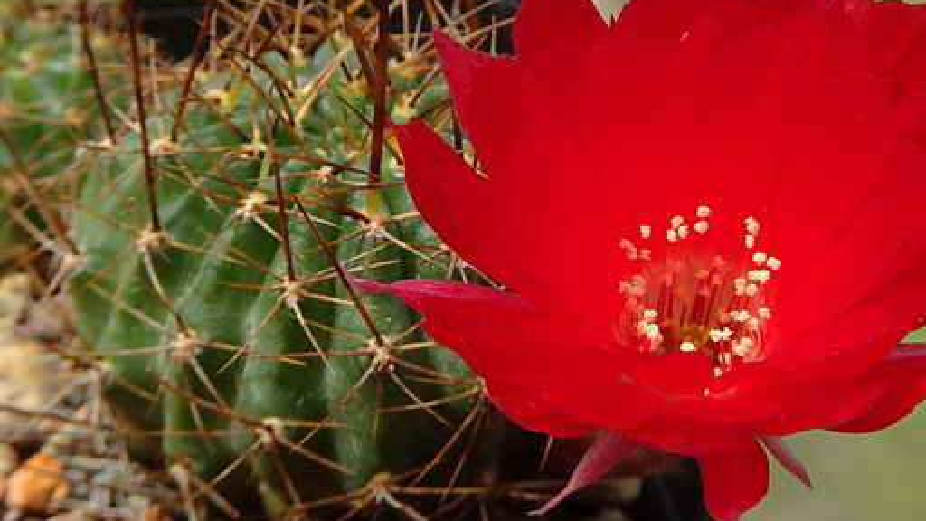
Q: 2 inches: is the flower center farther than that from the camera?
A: Yes.
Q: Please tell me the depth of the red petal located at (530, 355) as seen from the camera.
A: 5.1 inches.
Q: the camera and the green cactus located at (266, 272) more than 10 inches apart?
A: No.
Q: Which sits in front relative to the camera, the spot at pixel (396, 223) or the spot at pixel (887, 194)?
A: The spot at pixel (887, 194).
